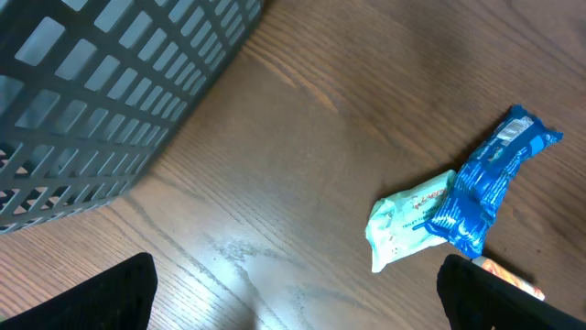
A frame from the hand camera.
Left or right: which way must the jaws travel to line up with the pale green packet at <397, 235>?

right

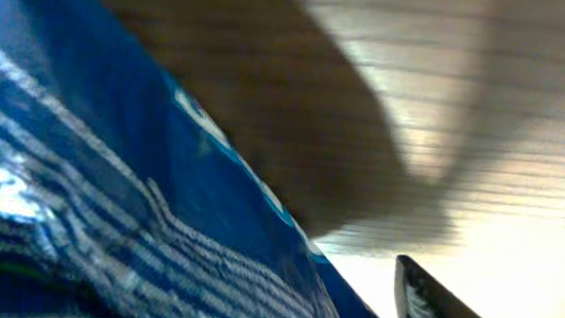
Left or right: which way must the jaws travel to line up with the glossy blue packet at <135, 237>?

left

